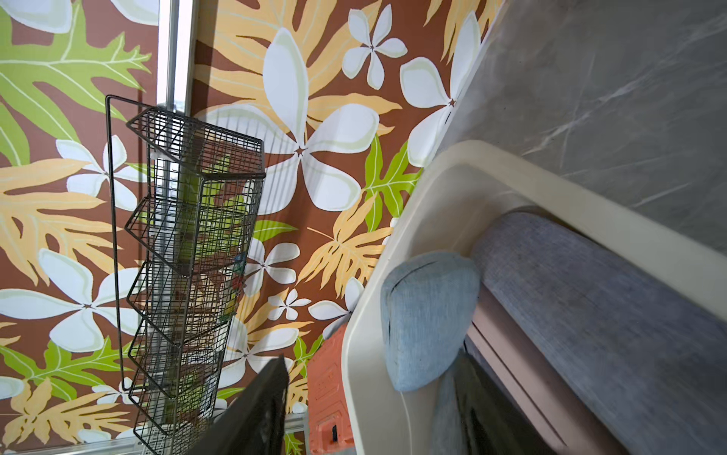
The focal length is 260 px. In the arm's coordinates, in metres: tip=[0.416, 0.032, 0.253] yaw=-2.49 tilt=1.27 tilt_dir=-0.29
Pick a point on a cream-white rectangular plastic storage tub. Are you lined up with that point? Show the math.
Cream-white rectangular plastic storage tub: pixel (478, 182)
Spot straight below the gripper: (548, 366)
Gap right in the picture ≈ -0.001 m
Gap up in the picture ≈ 0.105 m
Picture right, in the arm's axes = (cos(yaw), sin(yaw)) = (cos(-2.49), sin(-2.49)) = (-0.795, -0.606)
Picture up, in the arm's axes = (-sin(yaw), cos(yaw)) = (0.606, -0.795)
Move = gap right × picture right + gap up × picture up = -0.001 × (-0.795, -0.606) + 0.105 × (0.606, -0.795) = (0.064, -0.083) m
Target = tip + move = (0.416, 0.032) + (0.064, -0.083) = (0.480, -0.051) m
Length of the move = √(0.064² + (-0.083)²) = 0.105 m
Lined up (within 0.02 m)? 0.105 ≥ 0.02, so no
